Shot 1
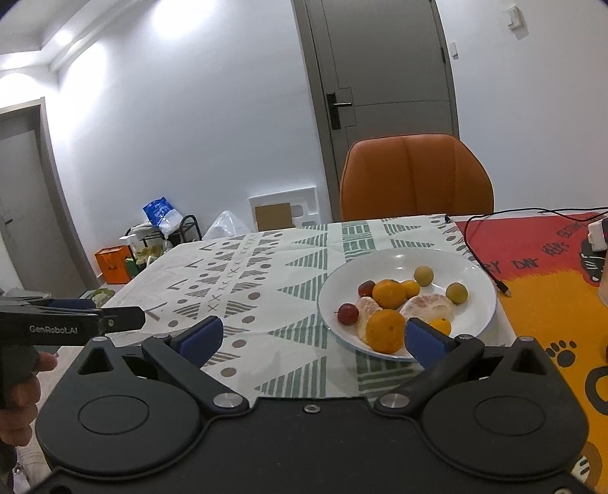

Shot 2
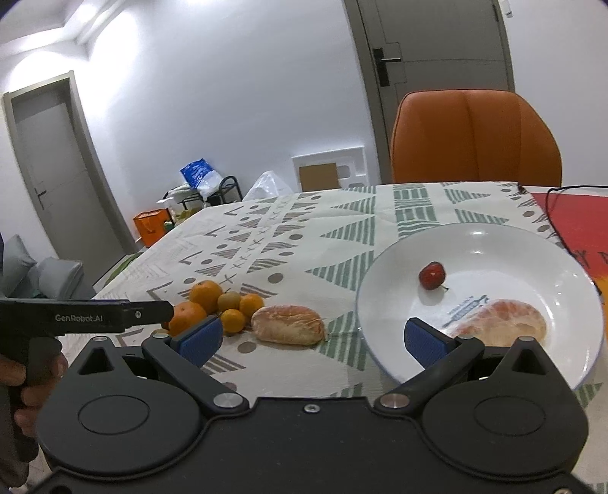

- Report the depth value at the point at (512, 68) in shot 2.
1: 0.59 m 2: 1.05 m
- 2
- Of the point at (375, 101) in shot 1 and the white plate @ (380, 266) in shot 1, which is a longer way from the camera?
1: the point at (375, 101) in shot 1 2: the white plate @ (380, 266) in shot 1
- 1
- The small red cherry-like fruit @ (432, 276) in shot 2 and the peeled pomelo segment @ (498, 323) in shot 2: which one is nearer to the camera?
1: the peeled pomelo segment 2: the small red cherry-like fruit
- 1
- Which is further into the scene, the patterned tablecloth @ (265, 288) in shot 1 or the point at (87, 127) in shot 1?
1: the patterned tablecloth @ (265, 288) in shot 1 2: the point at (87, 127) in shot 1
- 2
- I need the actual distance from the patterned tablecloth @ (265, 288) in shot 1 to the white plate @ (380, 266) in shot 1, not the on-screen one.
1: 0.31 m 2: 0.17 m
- 2
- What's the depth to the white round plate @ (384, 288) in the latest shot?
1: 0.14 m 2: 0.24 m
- 2
